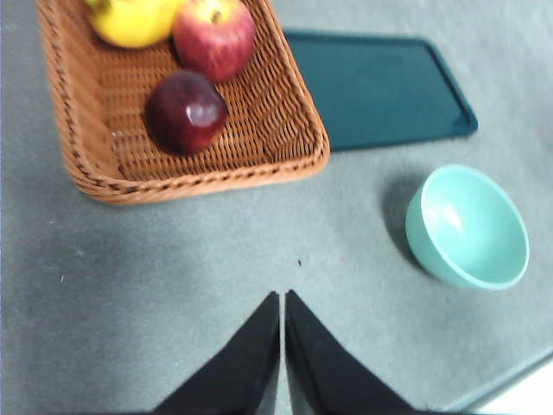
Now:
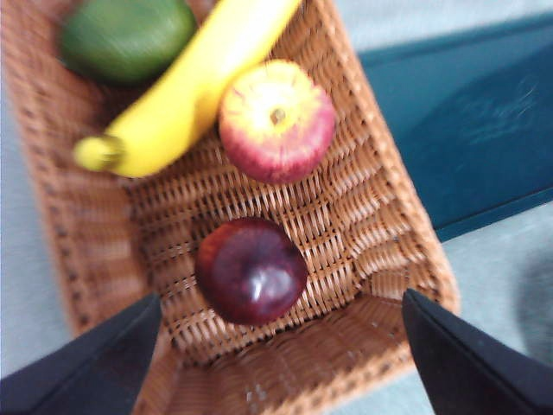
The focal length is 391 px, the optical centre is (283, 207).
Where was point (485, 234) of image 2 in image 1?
[360, 153]
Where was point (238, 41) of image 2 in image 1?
out of view
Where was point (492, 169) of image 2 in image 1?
[368, 115]
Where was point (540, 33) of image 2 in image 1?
[405, 46]
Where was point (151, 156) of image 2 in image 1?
[124, 25]
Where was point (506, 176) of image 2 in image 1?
[377, 121]
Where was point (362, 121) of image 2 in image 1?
[274, 41]
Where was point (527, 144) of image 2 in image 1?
[392, 106]
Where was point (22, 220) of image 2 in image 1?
[10, 73]
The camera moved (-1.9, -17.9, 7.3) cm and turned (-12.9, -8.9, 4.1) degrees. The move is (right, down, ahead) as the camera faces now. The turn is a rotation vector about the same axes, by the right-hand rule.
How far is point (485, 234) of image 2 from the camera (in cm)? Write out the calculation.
Same point in image 1: (360, 153)
Lens distortion: small
Without the rotation = (360, 153) rotated by (12.9, 8.9, -4.1) degrees = (425, 45)
Disparity in y = 45 - 234 = -189 px
Pixels from centre = 45 - 207 = -162 px
Depth = (focal length * move down - pixels from centre * move ahead) / disparity = (391 * (-17.9) - (-162) * 7.3) / (-189) = (-6998.9 - (-1182.6)) / (-189) = -5816.3 / (-189) = 30.8 cm
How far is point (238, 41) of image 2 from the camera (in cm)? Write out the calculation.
Same point in image 1: out of view, so can't triangulate
Depth by eye ~ 23.8 cm
